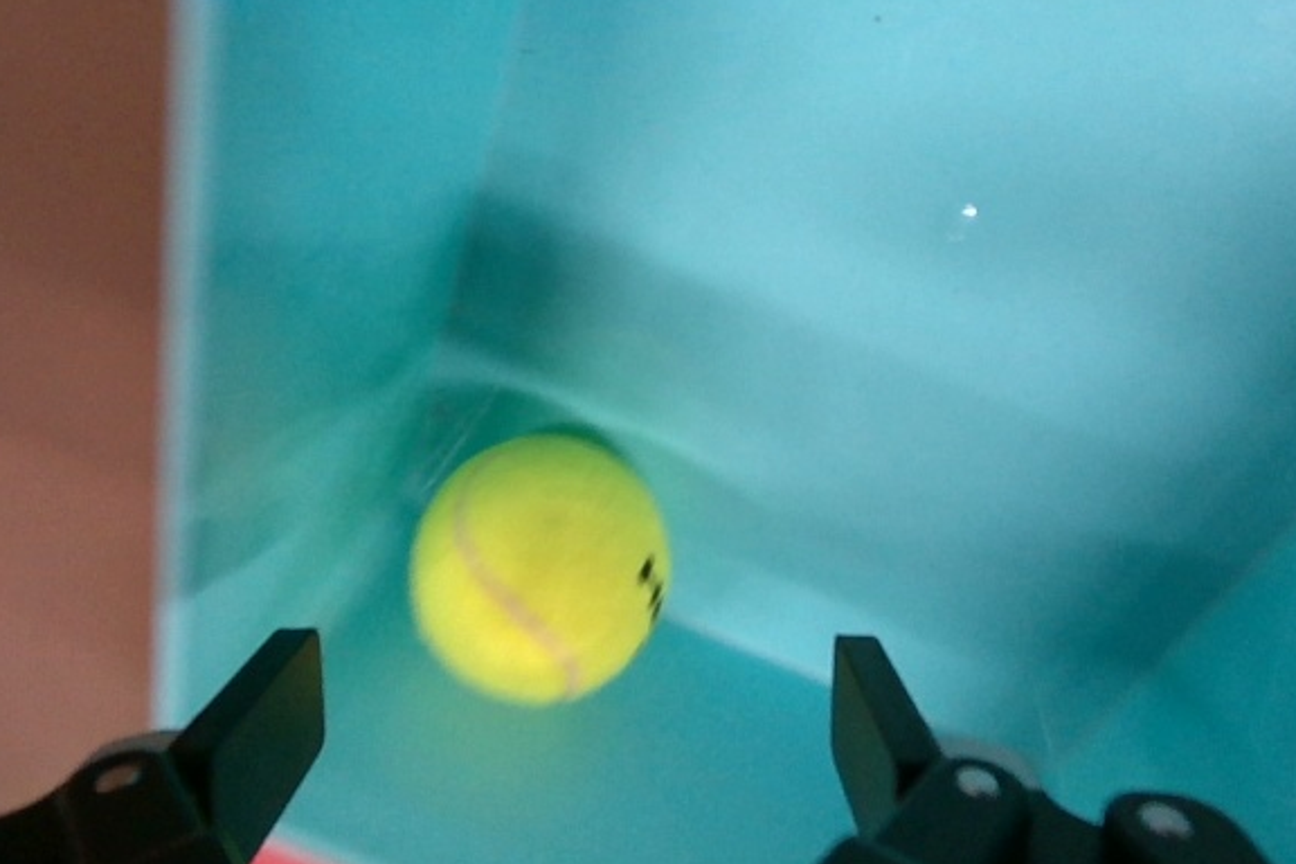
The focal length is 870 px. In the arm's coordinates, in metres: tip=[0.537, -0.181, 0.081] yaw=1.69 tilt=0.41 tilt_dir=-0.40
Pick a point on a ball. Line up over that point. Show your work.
Ball: at (538, 568)
Going straight down, the gripper lands at: (661, 425)
Gap right in the picture: about -0.021 m
Gap up in the picture: about -0.013 m
Picture right, in the arm's axes = (cos(yaw), sin(yaw)) = (cos(1.69), sin(1.69)) = (-0.119, 0.993)
Picture up, in the arm's axes = (-sin(yaw), cos(yaw)) = (-0.993, -0.119)
Move = gap right * picture right + gap up * picture up = -0.021 * (-0.119, 0.993) + (-0.013) * (-0.993, -0.119) = (0.015, -0.019) m
Target = tip + move = (0.537, -0.181) + (0.015, -0.019) = (0.552, -0.200) m
Length of the move = sqrt(0.015^2 + (-0.019)^2) = 0.024 m
Lined up already (within 0.02 m)? 0.024 >= 0.02, so no
